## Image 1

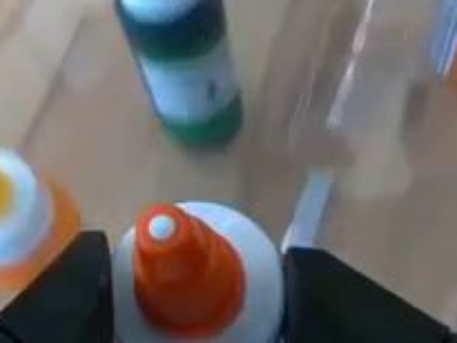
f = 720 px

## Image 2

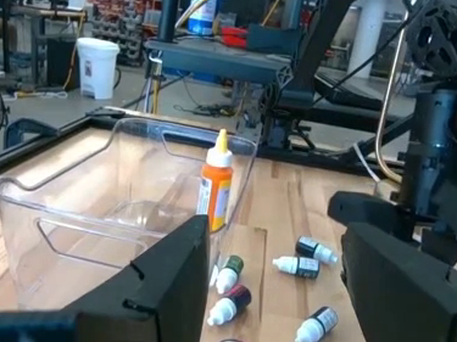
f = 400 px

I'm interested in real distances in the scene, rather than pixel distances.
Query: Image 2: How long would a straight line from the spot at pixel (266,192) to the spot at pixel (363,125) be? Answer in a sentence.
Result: They're about 38.3 cm apart.
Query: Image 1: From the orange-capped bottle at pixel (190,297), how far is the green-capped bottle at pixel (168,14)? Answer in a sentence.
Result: It comes to 13.6 cm.
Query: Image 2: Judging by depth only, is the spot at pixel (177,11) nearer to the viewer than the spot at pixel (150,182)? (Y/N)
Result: N
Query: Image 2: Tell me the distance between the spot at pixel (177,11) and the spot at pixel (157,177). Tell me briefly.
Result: About 44.4 cm.
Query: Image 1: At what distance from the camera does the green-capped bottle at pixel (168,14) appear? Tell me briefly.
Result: Somewhere near 21.0 cm.
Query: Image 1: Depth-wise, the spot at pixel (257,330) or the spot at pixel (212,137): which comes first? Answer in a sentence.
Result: I'd say the spot at pixel (257,330).
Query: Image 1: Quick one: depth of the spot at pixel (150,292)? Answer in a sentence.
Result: It's 9.0 cm away.
